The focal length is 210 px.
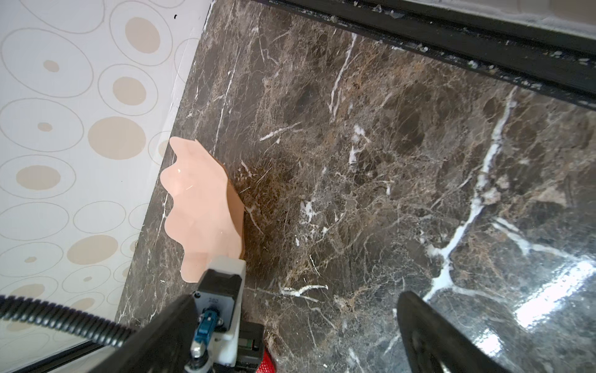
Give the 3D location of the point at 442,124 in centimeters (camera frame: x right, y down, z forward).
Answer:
(14.0, -5.5, 20.2)

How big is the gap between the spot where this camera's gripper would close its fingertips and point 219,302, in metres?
0.09

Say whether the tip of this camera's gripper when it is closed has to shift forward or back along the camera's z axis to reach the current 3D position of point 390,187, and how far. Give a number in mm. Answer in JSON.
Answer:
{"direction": "forward", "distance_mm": 134}

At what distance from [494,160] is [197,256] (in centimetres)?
40.1

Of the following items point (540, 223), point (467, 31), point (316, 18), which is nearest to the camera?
point (540, 223)

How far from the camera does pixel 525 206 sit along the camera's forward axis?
0.552ft

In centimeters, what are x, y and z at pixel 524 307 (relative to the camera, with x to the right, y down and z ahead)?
(18.2, 9.2, 16.7)

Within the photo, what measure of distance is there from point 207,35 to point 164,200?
386 mm

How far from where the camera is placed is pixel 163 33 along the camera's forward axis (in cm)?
43.7

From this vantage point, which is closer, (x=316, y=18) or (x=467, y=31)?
(x=467, y=31)

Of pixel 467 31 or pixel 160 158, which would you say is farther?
pixel 160 158

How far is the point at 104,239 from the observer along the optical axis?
0.60 m

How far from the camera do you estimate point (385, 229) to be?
0.753 ft

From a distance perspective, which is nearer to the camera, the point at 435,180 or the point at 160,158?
the point at 435,180

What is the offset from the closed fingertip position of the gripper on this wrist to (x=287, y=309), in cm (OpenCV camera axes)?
(-1.4, 11.9, 21.0)

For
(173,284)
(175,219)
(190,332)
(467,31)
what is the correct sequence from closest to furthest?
(190,332), (467,31), (175,219), (173,284)

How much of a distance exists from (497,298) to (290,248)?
220 millimetres

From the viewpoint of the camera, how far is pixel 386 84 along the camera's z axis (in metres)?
0.23

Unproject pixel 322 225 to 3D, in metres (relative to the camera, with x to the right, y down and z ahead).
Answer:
(0.033, 0.050, 0.274)

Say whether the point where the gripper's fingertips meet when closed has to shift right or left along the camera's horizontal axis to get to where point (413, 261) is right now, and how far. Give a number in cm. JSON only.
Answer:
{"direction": "right", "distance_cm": 11.9}

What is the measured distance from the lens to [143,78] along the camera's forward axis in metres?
0.46

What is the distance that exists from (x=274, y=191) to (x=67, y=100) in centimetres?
44.9

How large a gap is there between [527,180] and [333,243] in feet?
0.61

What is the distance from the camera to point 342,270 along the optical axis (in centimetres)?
25.7

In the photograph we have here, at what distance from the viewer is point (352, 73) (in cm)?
25.7

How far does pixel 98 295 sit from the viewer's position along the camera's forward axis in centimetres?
68.6

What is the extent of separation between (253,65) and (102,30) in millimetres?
291
